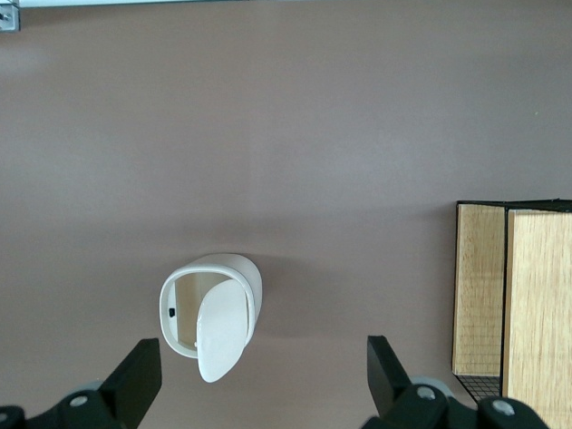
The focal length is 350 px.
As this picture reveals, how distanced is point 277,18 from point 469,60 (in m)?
0.324

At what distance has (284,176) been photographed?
1.970 ft

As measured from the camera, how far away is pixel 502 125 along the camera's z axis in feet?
1.870

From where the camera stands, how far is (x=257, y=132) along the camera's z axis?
0.598 metres

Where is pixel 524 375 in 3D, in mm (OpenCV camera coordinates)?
(296, 201, 426)

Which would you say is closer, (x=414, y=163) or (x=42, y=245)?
(x=414, y=163)

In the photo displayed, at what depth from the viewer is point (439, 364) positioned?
0.604 meters

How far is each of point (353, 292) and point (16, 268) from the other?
2.033 feet

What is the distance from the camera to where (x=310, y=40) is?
58.2 cm

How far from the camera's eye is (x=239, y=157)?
1.980 feet

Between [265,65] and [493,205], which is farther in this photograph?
[265,65]

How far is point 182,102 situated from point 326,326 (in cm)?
46.4

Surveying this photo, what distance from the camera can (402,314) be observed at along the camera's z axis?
0.603 m

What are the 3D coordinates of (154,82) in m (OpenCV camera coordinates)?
(-0.228, -0.228, 0.605)

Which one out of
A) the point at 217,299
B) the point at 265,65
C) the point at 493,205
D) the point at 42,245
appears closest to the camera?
the point at 217,299

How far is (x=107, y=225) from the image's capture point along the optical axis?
0.628 metres

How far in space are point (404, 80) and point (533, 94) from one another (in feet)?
0.691

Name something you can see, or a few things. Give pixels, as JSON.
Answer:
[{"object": "lid", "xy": [219, 331]}]
